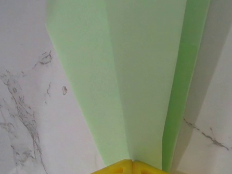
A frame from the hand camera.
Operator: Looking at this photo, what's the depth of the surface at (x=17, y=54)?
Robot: 0.154 meters.
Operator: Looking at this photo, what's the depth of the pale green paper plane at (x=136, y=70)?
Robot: 0.090 meters.
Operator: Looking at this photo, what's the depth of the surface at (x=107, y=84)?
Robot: 0.102 meters.
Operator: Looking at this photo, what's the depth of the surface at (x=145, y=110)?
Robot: 0.088 meters.
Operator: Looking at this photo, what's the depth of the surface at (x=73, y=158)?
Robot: 0.119 meters.
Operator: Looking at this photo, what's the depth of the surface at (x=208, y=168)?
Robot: 0.073 meters.
